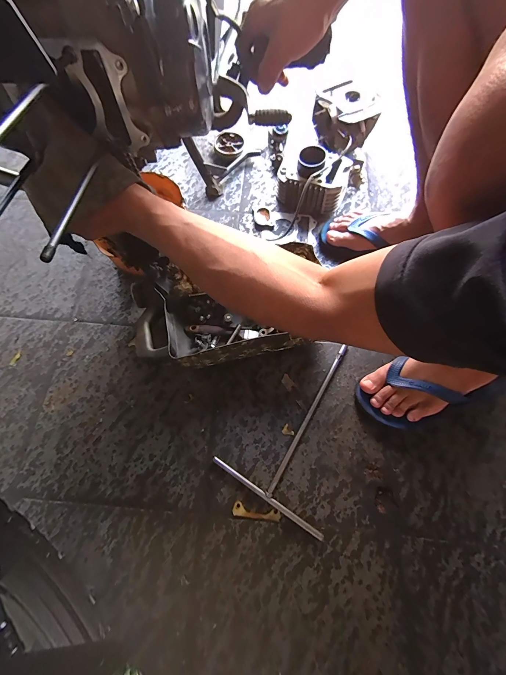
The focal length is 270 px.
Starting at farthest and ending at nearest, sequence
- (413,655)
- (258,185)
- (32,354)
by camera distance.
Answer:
(258,185), (32,354), (413,655)

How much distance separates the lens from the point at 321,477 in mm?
431

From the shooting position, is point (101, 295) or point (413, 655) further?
point (101, 295)

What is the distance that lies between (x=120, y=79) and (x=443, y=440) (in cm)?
62.4

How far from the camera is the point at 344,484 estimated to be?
42.8 centimetres

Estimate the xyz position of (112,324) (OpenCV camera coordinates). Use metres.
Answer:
(-0.274, -0.025, 0.527)

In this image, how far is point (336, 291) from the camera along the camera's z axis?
230 mm

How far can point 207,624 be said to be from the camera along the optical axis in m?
0.37

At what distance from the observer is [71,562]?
1.280ft

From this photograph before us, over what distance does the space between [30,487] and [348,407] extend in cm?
53.3

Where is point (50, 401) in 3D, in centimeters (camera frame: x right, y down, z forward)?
(-35.5, 11.2, 47.5)

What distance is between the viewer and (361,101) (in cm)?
60.1

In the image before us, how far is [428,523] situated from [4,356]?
0.77m

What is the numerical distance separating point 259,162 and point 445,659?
36.97 inches

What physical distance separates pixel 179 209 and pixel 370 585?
1.825 feet

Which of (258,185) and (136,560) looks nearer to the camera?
(136,560)

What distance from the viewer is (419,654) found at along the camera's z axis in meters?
0.36

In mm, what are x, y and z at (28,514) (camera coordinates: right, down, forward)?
(-343, 270, 413)

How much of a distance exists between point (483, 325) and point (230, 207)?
1.921 feet

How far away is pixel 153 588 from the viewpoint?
38.2cm

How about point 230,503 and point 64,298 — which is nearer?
point 230,503

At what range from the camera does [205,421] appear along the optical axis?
46.3 centimetres

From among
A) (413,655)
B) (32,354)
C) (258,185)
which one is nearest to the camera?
(413,655)
